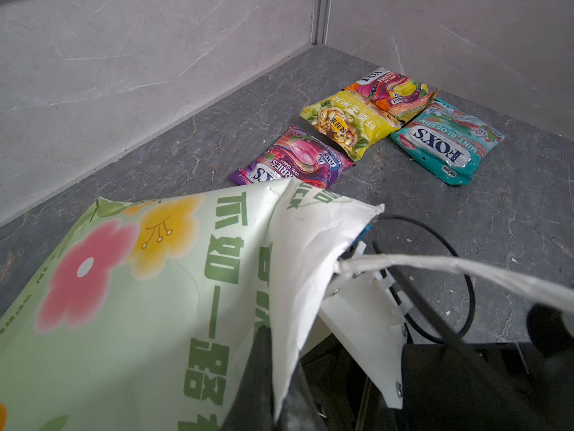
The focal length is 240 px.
Determine whether point 537,20 is positioned at a distance of less than 30 cm from the camera.
No
Range to point 226,165? I need it in centimetres. Digits only.
40.5
Of point 457,198 and point 530,48, which is a longer way from the camera?
point 530,48
Point 339,395 is how far from point 530,48? I need it in centimetres. Digits only.
65.1
Ranking point 431,32 and point 339,395 by distance from the camera, which comes out farther?
point 431,32
Work out how far point 422,87 is from the camera's viewpoint. I need it in centimetres. Digits only.
47.8
